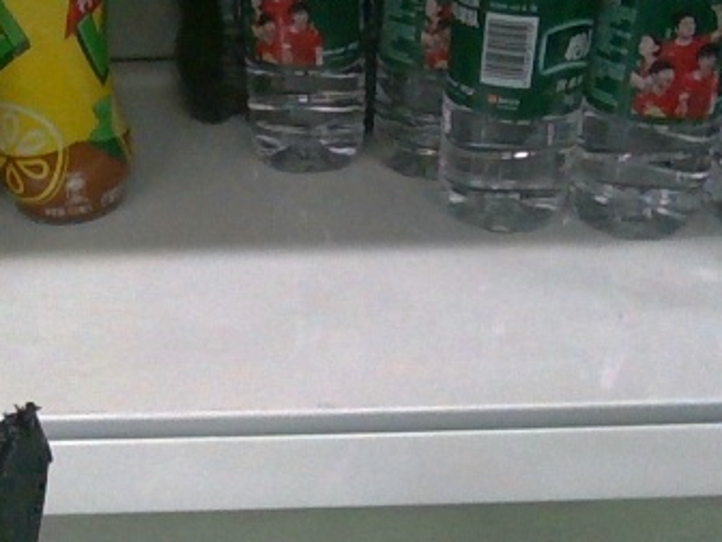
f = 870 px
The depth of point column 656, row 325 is 35.9 cm.
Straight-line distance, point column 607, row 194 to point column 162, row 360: 21.8 cm.
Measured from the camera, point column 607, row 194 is 41.0 cm away.
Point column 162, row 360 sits 33.2 cm from the camera.
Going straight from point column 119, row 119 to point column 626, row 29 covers 23.3 cm.
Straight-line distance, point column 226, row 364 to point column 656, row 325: 17.4 cm.
